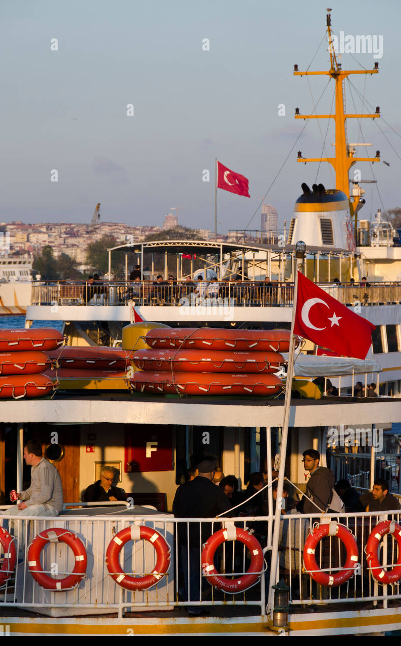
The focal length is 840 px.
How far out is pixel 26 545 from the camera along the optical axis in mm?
9180

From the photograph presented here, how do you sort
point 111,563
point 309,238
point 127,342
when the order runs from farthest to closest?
point 309,238 > point 127,342 > point 111,563

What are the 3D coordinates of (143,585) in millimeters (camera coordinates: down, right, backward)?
(2858, -624, -9174)

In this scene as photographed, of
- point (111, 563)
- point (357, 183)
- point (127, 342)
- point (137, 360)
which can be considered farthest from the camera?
point (357, 183)

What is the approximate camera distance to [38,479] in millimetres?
9599

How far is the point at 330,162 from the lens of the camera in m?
42.9

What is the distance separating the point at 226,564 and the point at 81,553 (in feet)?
6.08

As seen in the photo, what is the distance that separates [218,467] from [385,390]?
20261 mm

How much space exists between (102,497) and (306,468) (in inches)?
114

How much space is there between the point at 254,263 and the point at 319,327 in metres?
24.0

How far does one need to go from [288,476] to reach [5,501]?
14.7 feet

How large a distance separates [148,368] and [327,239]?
85.9 ft

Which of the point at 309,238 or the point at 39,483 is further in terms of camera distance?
the point at 309,238

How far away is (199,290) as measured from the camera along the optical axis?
27575mm

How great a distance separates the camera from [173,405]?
1043 centimetres

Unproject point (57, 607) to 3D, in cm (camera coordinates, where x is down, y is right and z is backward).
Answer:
(315, -158, -931)

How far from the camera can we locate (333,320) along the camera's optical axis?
9537mm

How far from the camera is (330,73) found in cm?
4110

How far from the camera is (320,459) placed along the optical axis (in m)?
13.2

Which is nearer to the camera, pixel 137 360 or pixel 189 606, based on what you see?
pixel 189 606

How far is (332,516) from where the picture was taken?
9773 mm
